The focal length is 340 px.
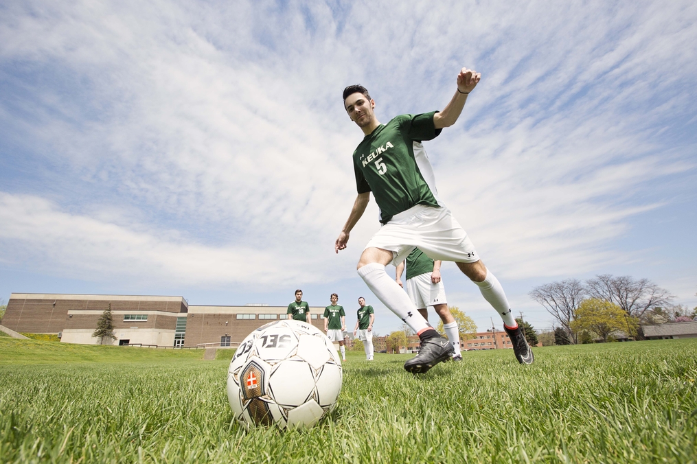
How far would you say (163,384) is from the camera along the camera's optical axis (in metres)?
4.25

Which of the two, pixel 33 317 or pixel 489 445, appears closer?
pixel 489 445

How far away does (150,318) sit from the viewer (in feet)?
222

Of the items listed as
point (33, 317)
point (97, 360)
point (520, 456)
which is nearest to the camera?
point (520, 456)

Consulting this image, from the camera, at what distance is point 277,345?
7.63 ft

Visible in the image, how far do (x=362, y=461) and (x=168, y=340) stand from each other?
262ft

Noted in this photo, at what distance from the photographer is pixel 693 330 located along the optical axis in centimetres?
6216

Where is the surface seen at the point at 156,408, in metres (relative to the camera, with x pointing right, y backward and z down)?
(-1.33, -2.32, 1.22)

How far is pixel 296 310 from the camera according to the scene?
552 inches

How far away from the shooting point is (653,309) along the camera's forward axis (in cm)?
5662

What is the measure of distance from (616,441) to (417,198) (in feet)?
9.96

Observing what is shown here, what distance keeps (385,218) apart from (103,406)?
3.38 metres

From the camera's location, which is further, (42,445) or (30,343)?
(30,343)

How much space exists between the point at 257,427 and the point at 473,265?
10.7ft

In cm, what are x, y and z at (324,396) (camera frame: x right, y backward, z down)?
(-16, -221, 108)

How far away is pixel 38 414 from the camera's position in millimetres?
2113

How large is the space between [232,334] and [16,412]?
7506 centimetres

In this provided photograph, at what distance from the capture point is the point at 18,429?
1512 mm

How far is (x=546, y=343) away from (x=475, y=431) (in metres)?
87.7

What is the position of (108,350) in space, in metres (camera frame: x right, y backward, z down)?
(-23.62, -33.12, 11.64)

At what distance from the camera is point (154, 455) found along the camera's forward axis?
144cm

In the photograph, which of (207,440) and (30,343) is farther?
(30,343)

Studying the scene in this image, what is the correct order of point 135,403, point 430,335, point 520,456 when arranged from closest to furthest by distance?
point 520,456, point 135,403, point 430,335
